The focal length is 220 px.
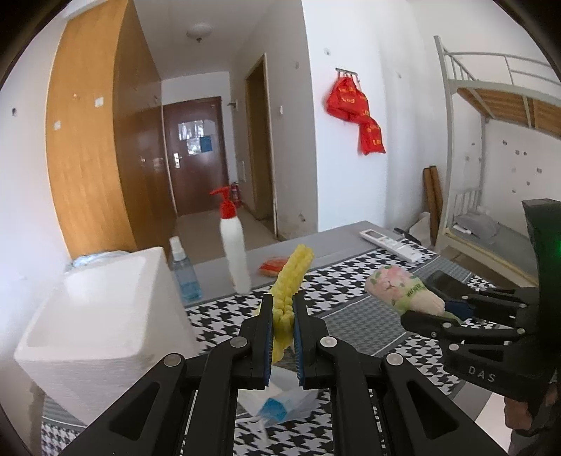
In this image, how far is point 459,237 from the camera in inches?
43.54

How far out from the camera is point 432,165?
1.847 metres

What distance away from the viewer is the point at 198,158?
330.9 centimetres

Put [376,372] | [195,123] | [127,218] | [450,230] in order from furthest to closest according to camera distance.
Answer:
[195,123], [450,230], [127,218], [376,372]

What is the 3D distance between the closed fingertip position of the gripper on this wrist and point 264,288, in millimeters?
295

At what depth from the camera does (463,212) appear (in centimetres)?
130.6

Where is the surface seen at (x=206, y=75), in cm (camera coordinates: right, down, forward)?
(-132.4, -294.3, 273.5)

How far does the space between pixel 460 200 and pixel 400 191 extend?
0.631 m

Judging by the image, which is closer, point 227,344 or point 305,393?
point 227,344

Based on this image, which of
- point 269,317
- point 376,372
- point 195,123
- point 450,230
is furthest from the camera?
point 195,123

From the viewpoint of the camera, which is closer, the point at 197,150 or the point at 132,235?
the point at 132,235

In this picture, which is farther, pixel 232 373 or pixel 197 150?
pixel 197 150

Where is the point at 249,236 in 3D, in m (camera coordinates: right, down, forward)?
(-0.381, -0.084, 2.522)

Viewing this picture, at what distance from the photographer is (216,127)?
3.209m

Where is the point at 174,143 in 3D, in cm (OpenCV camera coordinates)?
(-182.8, -170.3, 303.2)

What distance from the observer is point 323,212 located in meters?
1.520

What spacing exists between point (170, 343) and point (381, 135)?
1.719m

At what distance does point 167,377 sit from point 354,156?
5.420 ft

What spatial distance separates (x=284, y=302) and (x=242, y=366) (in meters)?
0.056

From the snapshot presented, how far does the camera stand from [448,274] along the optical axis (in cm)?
38.3

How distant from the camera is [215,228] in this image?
2.871 metres

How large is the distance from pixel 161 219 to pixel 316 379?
2.495m

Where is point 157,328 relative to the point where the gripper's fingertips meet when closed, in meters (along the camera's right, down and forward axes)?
(-0.100, 0.033, 0.013)

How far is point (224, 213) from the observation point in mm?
355

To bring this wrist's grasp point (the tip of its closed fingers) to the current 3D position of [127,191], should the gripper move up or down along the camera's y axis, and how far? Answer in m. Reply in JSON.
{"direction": "up", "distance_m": 0.383}

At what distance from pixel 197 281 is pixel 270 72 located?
205.3 cm

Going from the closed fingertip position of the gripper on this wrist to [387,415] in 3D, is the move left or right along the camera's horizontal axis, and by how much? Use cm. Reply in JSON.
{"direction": "right", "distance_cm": 3.6}
